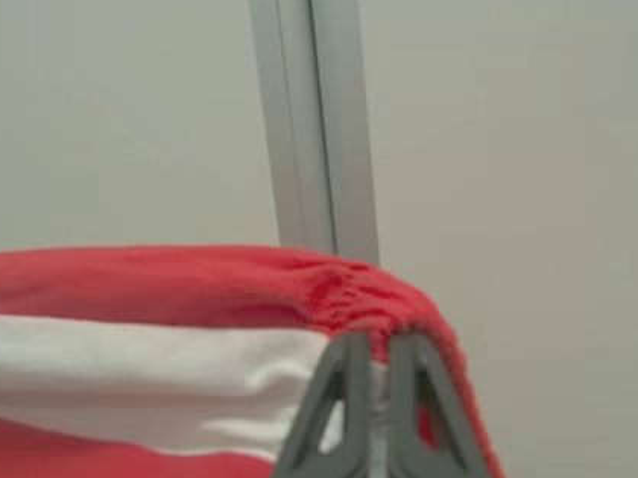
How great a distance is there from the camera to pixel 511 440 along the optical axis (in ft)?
1.527

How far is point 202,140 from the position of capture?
0.507m

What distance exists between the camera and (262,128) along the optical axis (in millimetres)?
494

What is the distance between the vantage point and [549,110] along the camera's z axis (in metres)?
0.425

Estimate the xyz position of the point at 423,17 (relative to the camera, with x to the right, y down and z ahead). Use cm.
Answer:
(6.1, -13.0, 44.5)

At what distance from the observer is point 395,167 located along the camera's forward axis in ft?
1.519

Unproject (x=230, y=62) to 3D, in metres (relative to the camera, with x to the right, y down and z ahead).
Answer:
(-0.057, -0.112, 0.494)

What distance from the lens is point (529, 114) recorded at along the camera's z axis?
0.430m

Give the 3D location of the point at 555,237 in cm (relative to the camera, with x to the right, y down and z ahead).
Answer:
(14.0, -0.2, 43.5)

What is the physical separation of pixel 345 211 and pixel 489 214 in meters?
0.093

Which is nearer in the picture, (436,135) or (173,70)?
(436,135)

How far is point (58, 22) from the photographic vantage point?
0.531 metres

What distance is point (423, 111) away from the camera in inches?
17.80

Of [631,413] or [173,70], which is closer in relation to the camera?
[631,413]

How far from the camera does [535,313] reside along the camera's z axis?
446 mm

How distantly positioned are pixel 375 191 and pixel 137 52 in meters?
0.185

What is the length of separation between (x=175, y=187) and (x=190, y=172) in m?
0.016

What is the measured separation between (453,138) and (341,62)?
0.084 metres

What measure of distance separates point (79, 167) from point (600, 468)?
1.343 ft

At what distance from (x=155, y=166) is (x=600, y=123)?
291 millimetres
